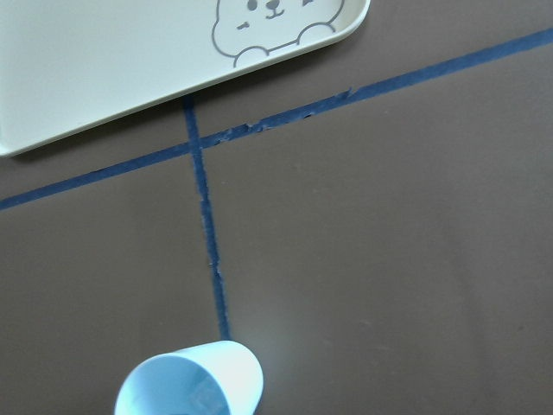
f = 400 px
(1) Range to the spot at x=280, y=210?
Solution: about 30.9 centimeters
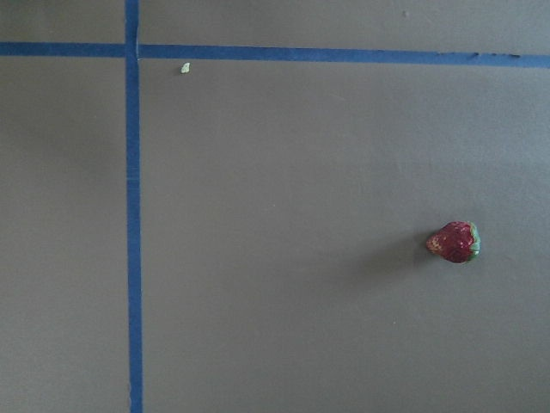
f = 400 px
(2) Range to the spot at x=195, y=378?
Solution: about 31.3 centimeters
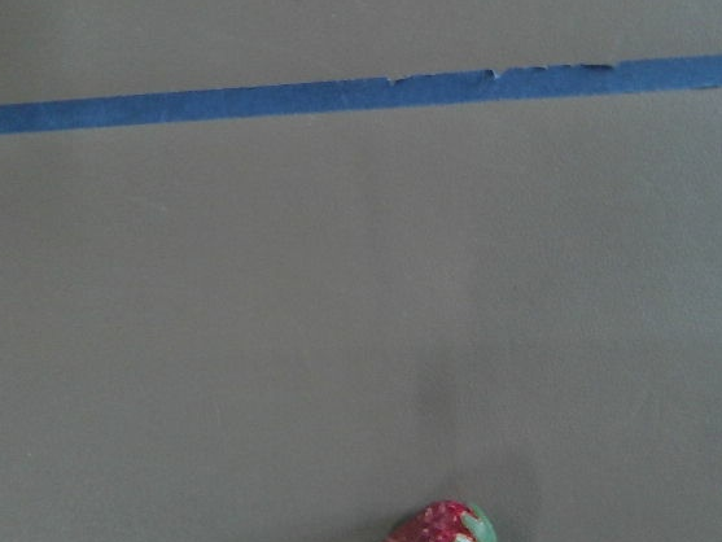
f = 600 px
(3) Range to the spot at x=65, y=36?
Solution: about 20.2 centimeters
